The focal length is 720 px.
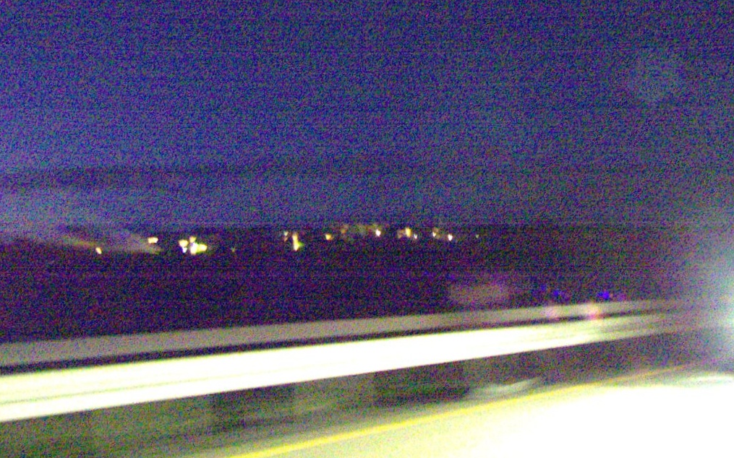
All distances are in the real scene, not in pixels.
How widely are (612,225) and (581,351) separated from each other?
1503 inches

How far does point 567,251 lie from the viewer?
145 feet

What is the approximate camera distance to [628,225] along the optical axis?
147ft

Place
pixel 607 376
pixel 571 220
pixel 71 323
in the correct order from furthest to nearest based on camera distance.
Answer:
pixel 571 220
pixel 71 323
pixel 607 376

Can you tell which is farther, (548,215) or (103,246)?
(103,246)

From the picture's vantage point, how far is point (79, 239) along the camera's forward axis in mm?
67642

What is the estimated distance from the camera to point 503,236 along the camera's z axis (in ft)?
145

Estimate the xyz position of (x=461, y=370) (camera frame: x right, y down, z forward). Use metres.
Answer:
(1.31, 1.90, 9.95)

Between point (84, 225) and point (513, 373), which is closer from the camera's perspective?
point (513, 373)

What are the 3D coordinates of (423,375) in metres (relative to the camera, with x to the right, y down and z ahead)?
(0.77, 1.92, 9.71)

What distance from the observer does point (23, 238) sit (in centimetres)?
6773

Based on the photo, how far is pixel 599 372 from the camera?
33.3ft

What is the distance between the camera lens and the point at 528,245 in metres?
49.6

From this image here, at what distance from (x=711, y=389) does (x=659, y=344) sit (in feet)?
17.4

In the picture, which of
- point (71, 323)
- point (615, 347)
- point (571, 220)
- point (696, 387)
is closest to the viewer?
point (696, 387)

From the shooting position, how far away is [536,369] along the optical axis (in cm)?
1050

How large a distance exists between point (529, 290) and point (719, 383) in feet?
122

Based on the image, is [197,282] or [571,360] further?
[197,282]

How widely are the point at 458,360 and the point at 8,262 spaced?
2520 inches

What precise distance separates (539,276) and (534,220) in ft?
17.0

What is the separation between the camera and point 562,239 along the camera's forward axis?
48251mm

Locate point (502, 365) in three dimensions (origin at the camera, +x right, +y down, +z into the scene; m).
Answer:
(1.99, 1.93, 10.51)

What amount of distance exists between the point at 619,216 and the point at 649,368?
122 ft
